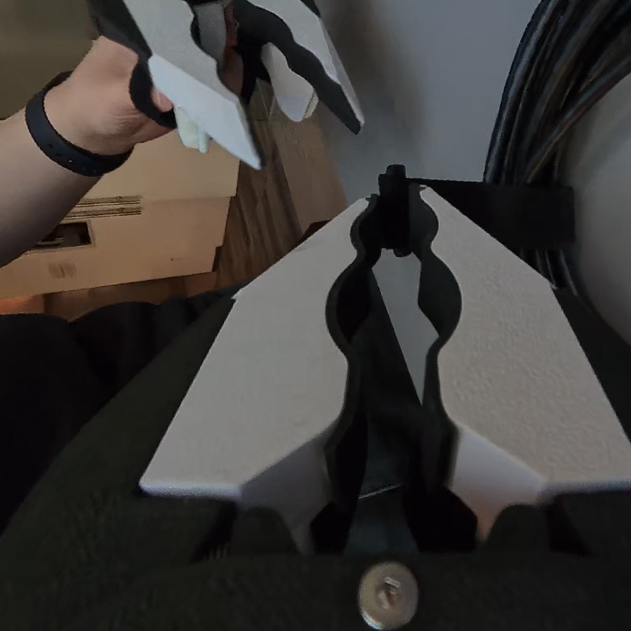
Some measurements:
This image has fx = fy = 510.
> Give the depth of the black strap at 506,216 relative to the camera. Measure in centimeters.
16cm
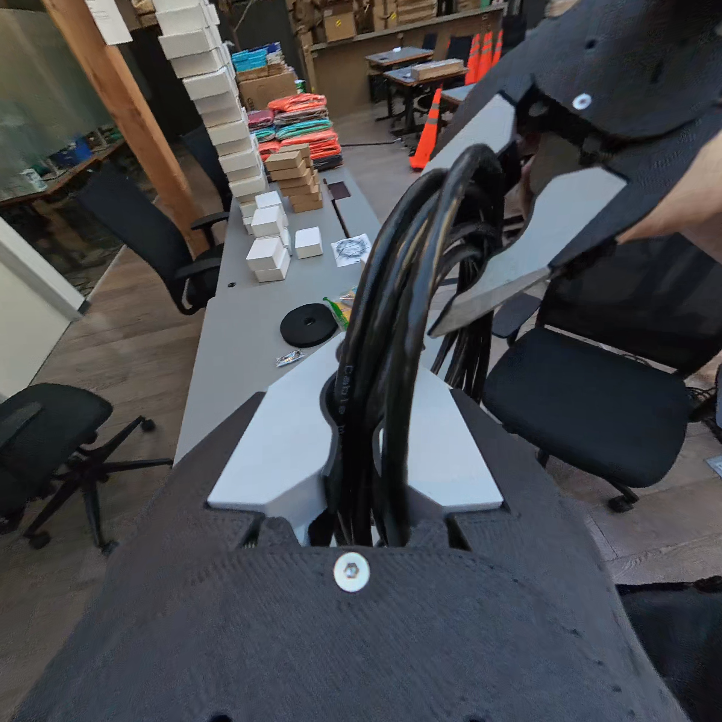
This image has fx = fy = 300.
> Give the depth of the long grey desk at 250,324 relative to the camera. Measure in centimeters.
105cm
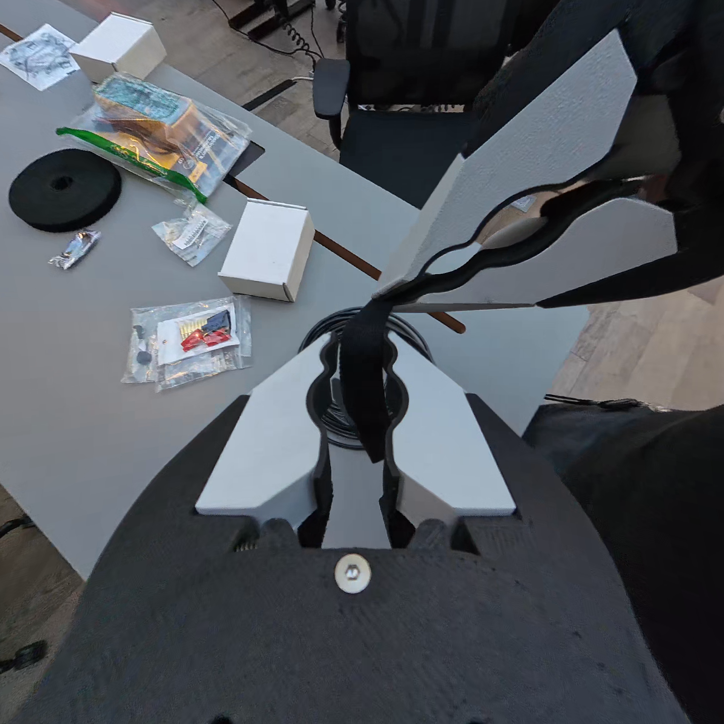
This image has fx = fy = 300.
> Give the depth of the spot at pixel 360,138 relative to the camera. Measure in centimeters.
97cm
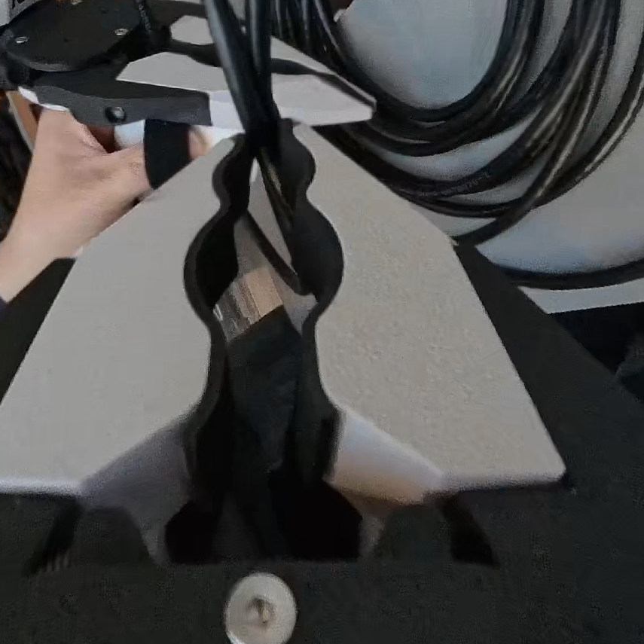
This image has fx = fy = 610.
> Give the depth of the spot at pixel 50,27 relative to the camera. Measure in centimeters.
24cm
